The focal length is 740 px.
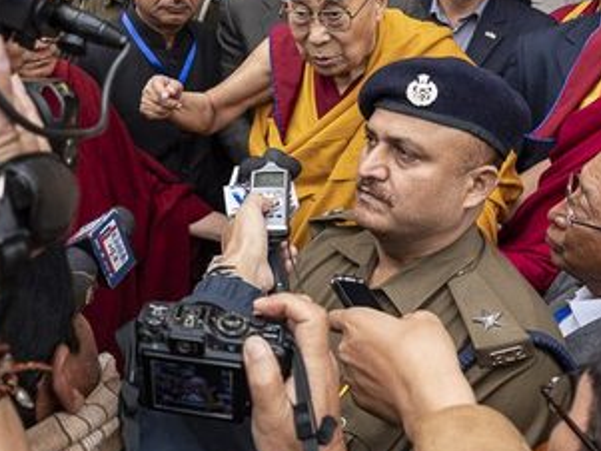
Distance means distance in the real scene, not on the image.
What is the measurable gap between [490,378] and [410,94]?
0.67 metres

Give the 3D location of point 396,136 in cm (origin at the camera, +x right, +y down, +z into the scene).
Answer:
(21, -21, 176)

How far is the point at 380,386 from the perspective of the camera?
114 cm

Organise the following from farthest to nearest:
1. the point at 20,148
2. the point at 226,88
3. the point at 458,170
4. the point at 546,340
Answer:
1. the point at 226,88
2. the point at 458,170
3. the point at 546,340
4. the point at 20,148

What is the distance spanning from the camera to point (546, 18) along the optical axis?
3.61 metres

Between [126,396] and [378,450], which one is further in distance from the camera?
[378,450]

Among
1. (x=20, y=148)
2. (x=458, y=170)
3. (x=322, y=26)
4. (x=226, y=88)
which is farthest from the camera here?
(x=226, y=88)

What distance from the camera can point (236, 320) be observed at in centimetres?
114

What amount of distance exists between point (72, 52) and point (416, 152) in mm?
961

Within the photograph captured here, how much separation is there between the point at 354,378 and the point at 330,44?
4.73ft

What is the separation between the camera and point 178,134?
2.93 meters

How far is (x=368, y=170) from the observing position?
1751 millimetres

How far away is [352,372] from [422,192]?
0.63m

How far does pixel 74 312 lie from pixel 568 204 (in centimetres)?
128

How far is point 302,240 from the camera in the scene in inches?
94.9

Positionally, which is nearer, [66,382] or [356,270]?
[66,382]

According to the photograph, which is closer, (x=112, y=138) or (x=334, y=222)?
(x=334, y=222)

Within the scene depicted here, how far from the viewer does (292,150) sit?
2.50 m

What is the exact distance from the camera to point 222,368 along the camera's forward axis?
111 cm

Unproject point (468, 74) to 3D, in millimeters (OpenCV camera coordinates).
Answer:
(373, -353, 1787)

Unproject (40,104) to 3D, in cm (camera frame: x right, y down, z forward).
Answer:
(-32, -15, 87)

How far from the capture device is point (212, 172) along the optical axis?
3127 mm

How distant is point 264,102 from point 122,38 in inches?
77.1
